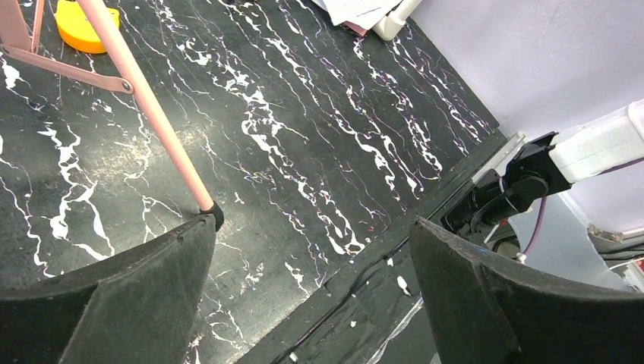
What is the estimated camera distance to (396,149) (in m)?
0.517

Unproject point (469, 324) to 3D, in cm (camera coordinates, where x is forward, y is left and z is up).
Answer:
(9.3, -4.4, -4.0)

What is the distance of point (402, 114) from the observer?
0.567 metres

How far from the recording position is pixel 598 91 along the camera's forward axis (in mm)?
594

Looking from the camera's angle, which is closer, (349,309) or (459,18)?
(349,309)

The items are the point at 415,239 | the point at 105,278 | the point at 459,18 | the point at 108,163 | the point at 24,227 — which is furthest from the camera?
the point at 459,18

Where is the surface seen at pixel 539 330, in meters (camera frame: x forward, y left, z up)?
(0.064, -0.044, -0.028)

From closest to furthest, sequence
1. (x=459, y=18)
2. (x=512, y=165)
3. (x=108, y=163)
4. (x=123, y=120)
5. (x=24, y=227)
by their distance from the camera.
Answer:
(x=24, y=227)
(x=108, y=163)
(x=123, y=120)
(x=512, y=165)
(x=459, y=18)

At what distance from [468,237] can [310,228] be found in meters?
0.262

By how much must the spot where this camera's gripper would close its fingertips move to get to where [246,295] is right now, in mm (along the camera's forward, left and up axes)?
(174, 66, -91)

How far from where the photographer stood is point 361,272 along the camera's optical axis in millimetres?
398

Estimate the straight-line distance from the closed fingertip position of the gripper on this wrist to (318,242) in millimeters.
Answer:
241

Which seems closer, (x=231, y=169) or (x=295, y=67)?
(x=231, y=169)

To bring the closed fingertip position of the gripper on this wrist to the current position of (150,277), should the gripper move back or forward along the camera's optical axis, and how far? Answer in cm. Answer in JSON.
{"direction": "back", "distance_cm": 5.7}

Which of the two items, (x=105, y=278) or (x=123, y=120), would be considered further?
(x=123, y=120)

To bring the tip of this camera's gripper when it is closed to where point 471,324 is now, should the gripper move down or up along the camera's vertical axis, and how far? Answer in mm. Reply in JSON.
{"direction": "down", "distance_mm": 22}

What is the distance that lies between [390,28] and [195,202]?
48.9 cm

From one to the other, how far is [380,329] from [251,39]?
1.406ft

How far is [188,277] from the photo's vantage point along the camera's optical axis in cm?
12.0

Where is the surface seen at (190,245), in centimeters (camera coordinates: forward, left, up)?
(12.2, 4.7, -2.3)

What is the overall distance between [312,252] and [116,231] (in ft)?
0.648

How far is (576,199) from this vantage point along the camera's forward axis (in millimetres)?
694

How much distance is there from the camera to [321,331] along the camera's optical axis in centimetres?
34.5

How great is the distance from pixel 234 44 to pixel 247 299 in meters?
0.343

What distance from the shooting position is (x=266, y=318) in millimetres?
323

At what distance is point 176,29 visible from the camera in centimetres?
42.6

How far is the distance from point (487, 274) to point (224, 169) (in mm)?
326
